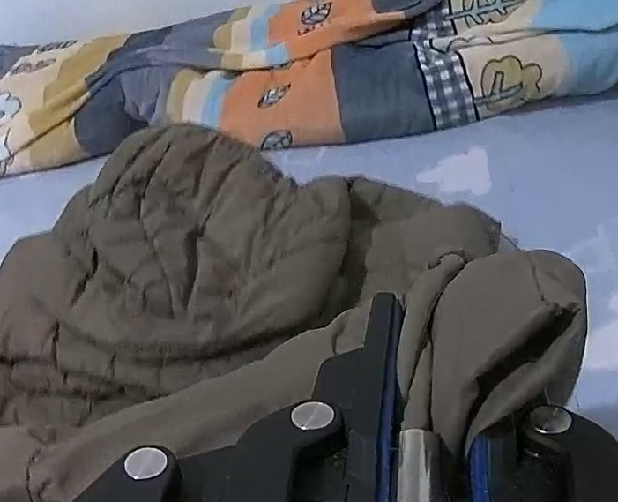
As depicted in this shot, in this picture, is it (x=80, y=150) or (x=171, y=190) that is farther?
(x=80, y=150)

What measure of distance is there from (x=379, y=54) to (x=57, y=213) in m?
0.511

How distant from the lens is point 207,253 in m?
0.409

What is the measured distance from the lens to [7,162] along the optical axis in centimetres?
83.9

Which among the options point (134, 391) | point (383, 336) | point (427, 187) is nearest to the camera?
point (383, 336)

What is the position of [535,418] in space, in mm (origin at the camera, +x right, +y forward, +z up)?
(33, 76, -27)

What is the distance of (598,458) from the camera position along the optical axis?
0.212ft

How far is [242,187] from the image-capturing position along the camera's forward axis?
442 mm

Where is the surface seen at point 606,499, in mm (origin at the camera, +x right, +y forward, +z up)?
(36, 57, -34)

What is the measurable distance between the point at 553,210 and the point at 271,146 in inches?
14.92

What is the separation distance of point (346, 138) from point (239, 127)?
147 mm

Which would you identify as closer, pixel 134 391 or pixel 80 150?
pixel 134 391

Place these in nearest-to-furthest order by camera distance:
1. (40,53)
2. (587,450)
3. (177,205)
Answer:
(587,450), (177,205), (40,53)

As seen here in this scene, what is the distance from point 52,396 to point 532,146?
1.928 feet

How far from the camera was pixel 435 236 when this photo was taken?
0.438m

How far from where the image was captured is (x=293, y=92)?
0.703 meters

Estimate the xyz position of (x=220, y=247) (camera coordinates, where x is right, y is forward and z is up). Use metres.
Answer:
(-0.067, 0.411, 0.002)

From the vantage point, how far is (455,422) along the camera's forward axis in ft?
0.278

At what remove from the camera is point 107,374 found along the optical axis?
1.263 ft

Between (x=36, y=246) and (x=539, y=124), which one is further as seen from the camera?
(x=539, y=124)

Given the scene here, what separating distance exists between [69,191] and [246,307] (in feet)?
1.706

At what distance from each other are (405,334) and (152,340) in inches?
11.91

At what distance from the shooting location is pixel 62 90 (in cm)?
83.4
